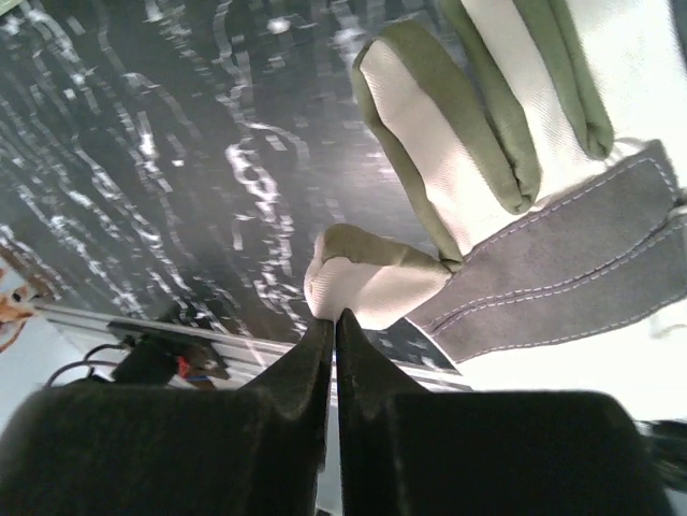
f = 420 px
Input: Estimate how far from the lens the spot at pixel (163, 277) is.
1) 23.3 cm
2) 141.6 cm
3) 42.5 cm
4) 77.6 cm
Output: 3) 42.5 cm
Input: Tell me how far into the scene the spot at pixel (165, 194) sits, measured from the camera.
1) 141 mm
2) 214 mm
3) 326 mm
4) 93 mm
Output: 3) 326 mm
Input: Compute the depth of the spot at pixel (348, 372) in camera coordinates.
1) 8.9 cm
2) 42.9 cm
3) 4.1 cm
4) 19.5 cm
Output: 1) 8.9 cm
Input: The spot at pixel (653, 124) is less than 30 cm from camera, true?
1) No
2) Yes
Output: 2) Yes
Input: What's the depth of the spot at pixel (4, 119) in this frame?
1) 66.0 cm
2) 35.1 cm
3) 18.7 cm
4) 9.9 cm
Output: 2) 35.1 cm
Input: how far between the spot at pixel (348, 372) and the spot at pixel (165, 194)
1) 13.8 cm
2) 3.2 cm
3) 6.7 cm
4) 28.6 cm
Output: 4) 28.6 cm
